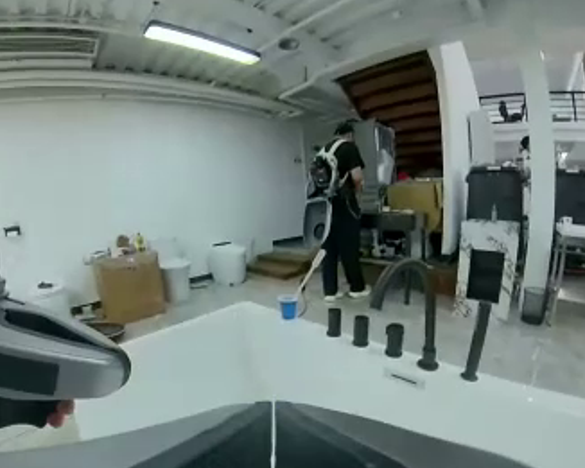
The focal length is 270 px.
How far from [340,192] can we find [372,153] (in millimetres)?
1037

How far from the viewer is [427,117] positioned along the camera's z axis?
3395 mm

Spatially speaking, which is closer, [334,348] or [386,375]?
[386,375]

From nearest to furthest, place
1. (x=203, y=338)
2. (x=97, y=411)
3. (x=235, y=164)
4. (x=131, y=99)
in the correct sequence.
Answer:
(x=97, y=411) → (x=203, y=338) → (x=131, y=99) → (x=235, y=164)

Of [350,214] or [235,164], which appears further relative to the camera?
[235,164]

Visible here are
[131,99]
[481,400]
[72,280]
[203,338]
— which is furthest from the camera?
[131,99]

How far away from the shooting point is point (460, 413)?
483mm

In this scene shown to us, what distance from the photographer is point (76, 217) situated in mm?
2386

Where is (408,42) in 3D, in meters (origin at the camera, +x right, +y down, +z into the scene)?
(1.128, -1.894, 2.319)

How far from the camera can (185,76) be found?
3.15 metres

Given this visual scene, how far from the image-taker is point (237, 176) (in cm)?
386.4

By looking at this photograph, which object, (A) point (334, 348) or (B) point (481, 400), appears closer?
(B) point (481, 400)

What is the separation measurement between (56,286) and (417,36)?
13.145 feet

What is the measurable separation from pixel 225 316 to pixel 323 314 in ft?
4.61

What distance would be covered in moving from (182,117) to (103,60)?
3.804 ft

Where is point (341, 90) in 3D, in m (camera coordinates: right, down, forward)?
(0.664, -1.932, 3.471)

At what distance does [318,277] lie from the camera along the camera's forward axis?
3395 millimetres

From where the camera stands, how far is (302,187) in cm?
484.2

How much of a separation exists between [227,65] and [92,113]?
1.65m

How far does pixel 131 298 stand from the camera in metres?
2.19

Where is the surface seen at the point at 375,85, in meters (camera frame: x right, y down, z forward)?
(1.067, -1.921, 3.259)

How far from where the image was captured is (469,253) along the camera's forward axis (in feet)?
6.31

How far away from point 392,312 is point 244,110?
3.38 meters
